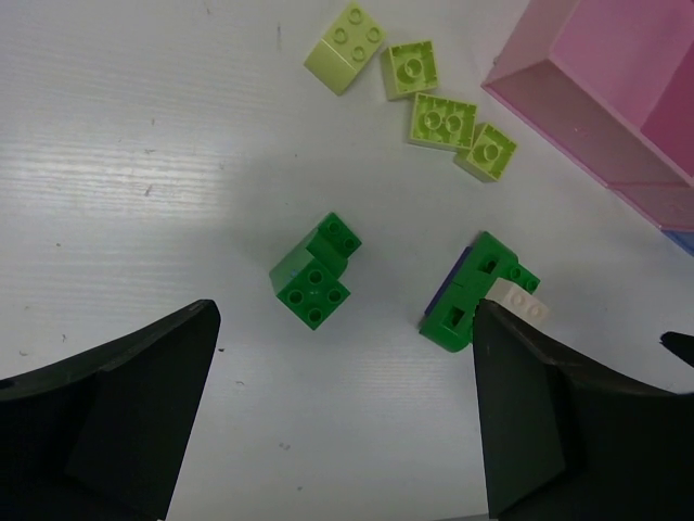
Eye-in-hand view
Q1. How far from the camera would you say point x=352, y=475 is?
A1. The camera is 34.9 centimeters from point x=352, y=475.

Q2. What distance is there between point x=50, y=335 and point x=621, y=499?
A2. About 31.8 centimeters apart.

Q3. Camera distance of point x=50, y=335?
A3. Estimated at 27.6 centimeters.

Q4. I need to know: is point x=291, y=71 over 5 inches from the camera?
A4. Yep.

